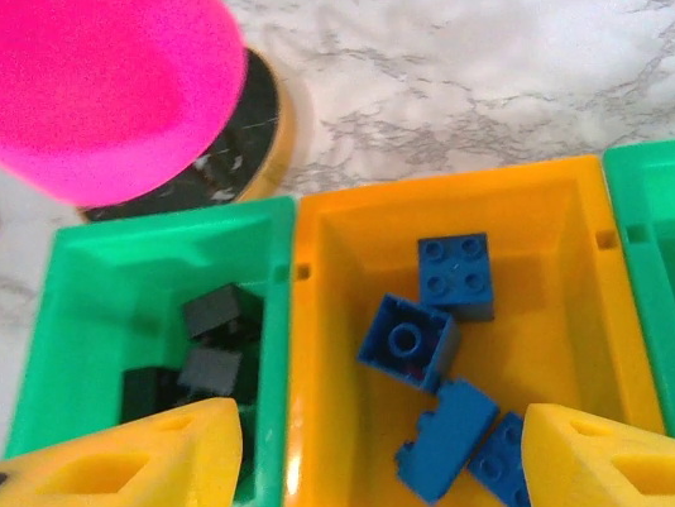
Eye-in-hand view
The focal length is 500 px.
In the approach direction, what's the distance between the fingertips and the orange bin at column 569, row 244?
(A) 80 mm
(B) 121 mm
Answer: B
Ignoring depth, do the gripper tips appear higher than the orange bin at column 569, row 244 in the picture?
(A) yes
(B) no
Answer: B
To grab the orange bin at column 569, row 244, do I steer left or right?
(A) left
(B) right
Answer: B
